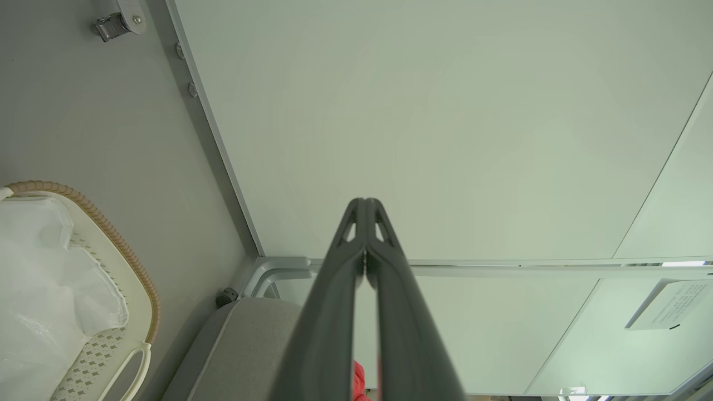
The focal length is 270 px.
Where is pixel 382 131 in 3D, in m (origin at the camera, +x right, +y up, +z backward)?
(0.064, 0.147, -0.663)

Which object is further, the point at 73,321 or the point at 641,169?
the point at 641,169

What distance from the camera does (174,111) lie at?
652 millimetres

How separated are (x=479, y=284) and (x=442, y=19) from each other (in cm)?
80.1

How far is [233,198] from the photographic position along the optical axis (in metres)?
0.899

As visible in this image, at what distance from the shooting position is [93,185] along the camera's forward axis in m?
0.464

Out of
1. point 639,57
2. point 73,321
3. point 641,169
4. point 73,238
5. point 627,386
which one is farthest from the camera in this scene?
point 627,386

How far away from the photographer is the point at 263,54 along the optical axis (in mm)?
587

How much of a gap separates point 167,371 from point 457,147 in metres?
0.873

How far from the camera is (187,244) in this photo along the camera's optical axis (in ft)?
2.276

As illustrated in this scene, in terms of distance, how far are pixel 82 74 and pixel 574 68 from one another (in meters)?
0.920

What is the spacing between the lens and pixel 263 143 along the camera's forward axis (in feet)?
2.316

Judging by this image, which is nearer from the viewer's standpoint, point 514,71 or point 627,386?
point 514,71

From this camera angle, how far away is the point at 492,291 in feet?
3.054

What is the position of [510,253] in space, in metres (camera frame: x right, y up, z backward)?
(0.481, -0.191, -0.840)

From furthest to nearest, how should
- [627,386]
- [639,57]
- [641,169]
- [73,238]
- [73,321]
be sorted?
[627,386] > [641,169] > [639,57] > [73,321] > [73,238]

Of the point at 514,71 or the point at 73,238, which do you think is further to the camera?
the point at 514,71

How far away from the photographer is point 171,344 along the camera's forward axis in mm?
632

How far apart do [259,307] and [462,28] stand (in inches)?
31.69

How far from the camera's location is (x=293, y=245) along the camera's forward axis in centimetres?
90.5

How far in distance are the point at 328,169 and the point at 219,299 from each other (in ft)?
1.701

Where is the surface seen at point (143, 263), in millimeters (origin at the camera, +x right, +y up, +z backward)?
(-454, -152, -564)

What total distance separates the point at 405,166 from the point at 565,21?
0.429 metres
